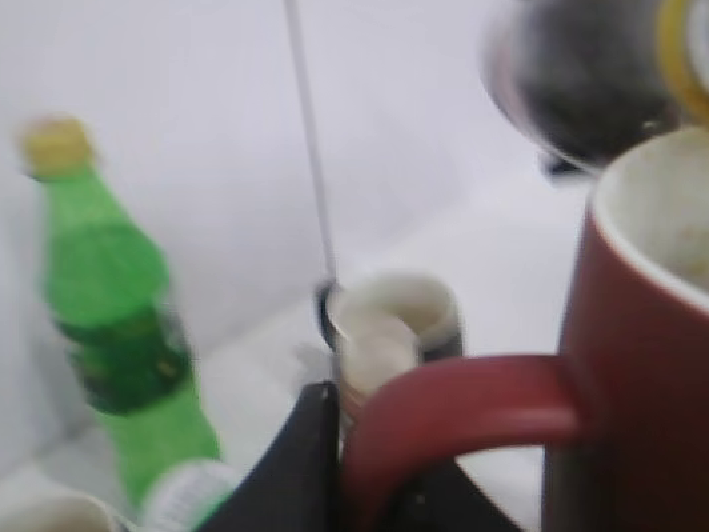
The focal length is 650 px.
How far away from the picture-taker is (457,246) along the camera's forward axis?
626 millimetres

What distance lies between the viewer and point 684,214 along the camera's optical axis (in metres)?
0.101

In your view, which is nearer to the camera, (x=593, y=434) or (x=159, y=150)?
(x=593, y=434)

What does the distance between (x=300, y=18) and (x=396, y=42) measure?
0.109 meters

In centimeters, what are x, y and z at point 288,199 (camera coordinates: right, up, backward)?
(-5.4, 5.5, -53.4)

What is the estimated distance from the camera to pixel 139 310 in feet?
1.047

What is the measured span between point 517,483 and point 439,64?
0.381 metres

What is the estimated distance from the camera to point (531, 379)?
8.0 centimetres

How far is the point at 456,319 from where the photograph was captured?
418 millimetres

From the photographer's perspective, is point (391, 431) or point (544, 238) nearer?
point (391, 431)

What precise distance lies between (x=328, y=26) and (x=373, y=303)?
0.725 ft

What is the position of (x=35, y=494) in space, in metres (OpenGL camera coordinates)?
(-0.204, -0.146, -0.420)

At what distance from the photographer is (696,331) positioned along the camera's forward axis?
0.201 feet

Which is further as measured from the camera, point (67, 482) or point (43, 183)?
point (67, 482)

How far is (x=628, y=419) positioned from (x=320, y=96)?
0.481m

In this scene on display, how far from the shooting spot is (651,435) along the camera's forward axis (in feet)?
0.224

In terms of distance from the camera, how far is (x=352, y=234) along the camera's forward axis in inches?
23.73

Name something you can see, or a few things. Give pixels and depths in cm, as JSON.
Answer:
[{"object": "green bottle", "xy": [115, 308], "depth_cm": 31.3}]
